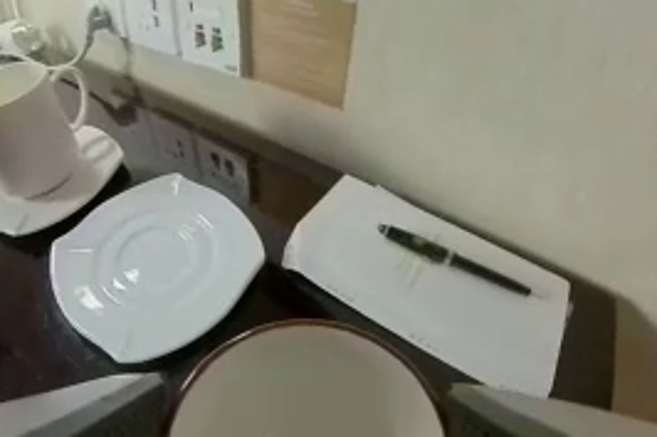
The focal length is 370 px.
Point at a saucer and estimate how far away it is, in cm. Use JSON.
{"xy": [161, 260], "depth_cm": 25.4}
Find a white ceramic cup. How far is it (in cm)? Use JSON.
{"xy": [18, 127], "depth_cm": 23.9}
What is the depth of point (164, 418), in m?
0.086
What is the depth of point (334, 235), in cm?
28.2
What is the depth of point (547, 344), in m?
0.222
